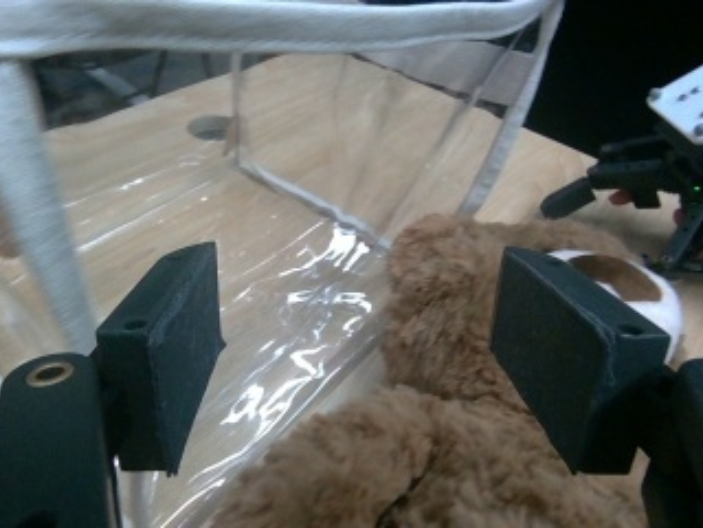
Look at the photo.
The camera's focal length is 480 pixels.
- Report the depth value at the spot at pixel x=352, y=229. In metres, please. Roughly is fine. Just the number.
= 0.37
- What is the distance between the camera and the spot at pixel x=537, y=454? In metres, please. Roughly is fine. Just the number.
= 0.15
- Looking at this photo, what's the depth of the spot at pixel x=31, y=89? In metres, please. Roughly is fine. Just the number.
= 0.08
- Taking 3m as the threshold, is the spot at pixel x=581, y=23 beyond it from the camera?
= No.
- What's the distance from my viewpoint to the spot at pixel x=640, y=177? In metres, please. Roughly is fine. Just the number.
= 0.37
- From the camera's point of view, which is nearer: the spot at pixel x=317, y=245 or the spot at pixel x=354, y=36?
= spot at pixel x=354, y=36
- What's the spatial distance between the spot at pixel x=317, y=245 and the spot at pixel x=31, y=89? In metres, please. Roughly is fine. Just the number.
= 0.27
